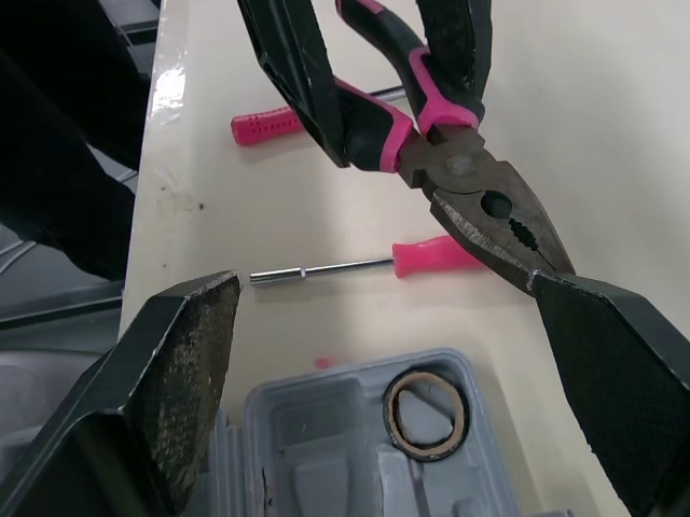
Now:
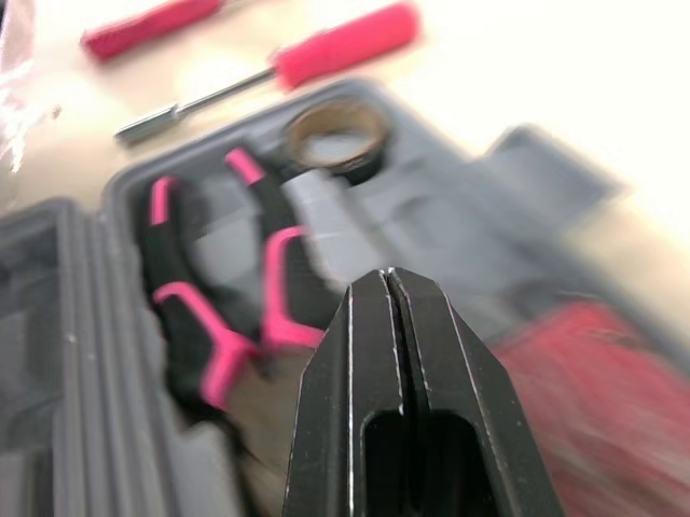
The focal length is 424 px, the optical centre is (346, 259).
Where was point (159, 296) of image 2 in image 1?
out of view
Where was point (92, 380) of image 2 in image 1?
out of view
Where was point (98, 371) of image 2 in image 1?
out of view
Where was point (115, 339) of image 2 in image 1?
out of view
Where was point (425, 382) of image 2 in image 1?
on the gripper
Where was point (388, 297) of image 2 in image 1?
out of view
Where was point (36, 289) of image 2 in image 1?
hidden
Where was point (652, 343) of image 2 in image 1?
out of view
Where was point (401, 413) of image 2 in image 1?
on the gripper
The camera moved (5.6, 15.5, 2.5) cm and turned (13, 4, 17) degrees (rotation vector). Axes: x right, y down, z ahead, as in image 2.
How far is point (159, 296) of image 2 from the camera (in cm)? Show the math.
Same point in image 1: out of view, so can't triangulate
Estimated depth ≈ 13.0 cm
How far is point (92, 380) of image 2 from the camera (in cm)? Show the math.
Same point in image 1: out of view, so can't triangulate
Estimated depth ≈ 11.5 cm
